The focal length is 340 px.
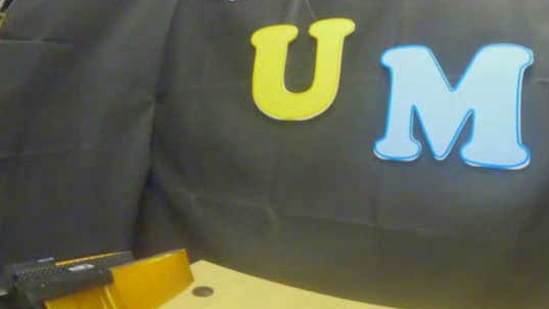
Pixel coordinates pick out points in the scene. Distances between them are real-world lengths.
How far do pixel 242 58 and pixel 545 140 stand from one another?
2.746 ft

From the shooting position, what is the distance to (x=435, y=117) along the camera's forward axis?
63.5 cm

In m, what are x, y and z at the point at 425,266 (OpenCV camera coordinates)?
(0.322, 0.287, 0.634)

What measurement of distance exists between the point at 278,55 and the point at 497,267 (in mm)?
825

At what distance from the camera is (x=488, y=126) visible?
0.56 metres

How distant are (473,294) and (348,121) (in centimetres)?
54.6

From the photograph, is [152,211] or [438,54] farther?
[152,211]

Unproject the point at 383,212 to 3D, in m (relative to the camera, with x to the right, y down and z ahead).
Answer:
(0.244, 0.149, 0.701)

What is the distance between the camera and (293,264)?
845 millimetres

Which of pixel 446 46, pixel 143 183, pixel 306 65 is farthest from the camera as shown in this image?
pixel 143 183

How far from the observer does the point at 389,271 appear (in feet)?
2.26

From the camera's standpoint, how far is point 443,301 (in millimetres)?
603

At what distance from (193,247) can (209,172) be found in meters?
0.29

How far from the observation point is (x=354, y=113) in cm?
75.7

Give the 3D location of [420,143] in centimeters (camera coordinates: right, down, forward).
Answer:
(31.1, -2.9, 65.4)

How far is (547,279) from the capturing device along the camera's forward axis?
46.0cm

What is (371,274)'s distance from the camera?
0.71m

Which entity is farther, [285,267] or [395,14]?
[285,267]

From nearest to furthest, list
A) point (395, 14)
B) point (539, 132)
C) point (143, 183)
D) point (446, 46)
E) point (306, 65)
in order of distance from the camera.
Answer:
point (539, 132), point (446, 46), point (395, 14), point (306, 65), point (143, 183)

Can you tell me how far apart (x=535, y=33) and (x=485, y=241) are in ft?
1.81

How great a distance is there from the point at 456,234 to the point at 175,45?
1.16m

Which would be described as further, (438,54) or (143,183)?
(143,183)

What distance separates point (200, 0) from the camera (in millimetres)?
1118
